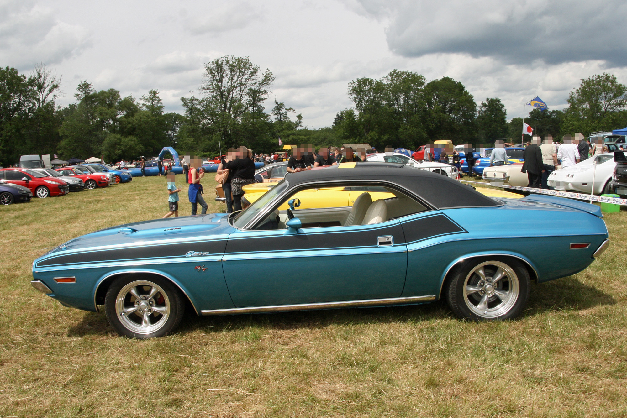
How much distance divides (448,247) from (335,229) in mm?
956

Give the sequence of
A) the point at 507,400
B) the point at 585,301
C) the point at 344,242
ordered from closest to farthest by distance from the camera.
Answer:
the point at 507,400
the point at 344,242
the point at 585,301

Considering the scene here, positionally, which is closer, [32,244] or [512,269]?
[512,269]

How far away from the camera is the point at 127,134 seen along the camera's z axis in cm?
6450

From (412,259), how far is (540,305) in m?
1.59

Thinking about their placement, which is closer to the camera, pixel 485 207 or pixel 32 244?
pixel 485 207

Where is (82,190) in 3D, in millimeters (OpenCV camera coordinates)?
(-11937, -933, 20797)

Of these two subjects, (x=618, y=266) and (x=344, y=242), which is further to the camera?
(x=618, y=266)

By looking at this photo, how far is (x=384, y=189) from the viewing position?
4168 millimetres

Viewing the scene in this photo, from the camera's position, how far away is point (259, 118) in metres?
54.0

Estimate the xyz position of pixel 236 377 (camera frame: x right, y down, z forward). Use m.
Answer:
(-0.56, 1.22, 2.91)

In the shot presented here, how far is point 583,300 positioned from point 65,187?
20.2 m

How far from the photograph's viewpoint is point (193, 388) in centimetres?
281

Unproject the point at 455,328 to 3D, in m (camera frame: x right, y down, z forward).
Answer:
(1.22, 1.02, 3.44)

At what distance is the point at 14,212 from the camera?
519 inches

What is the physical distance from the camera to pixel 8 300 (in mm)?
4781

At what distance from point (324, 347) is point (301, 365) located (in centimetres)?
33

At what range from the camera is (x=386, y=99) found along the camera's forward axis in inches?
2601

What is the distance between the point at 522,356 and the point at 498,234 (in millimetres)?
969

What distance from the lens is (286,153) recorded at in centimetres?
4159

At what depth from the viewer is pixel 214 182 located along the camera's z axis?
22828mm

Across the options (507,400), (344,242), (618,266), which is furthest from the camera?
(618,266)

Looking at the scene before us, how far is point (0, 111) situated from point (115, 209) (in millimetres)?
48780
